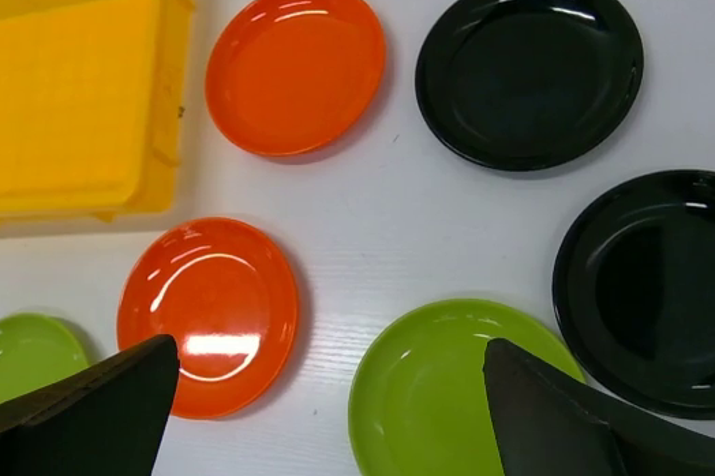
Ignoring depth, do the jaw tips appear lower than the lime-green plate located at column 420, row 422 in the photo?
no
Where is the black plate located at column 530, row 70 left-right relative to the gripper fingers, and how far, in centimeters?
13.2 right
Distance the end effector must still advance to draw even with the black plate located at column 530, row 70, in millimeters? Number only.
278
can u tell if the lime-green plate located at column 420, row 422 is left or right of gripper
right
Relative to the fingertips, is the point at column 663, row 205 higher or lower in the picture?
higher
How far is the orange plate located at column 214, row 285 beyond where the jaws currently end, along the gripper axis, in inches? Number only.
7.2
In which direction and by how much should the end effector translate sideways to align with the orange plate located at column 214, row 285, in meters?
0.099 left
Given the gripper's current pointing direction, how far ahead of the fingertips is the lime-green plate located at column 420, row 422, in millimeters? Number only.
76
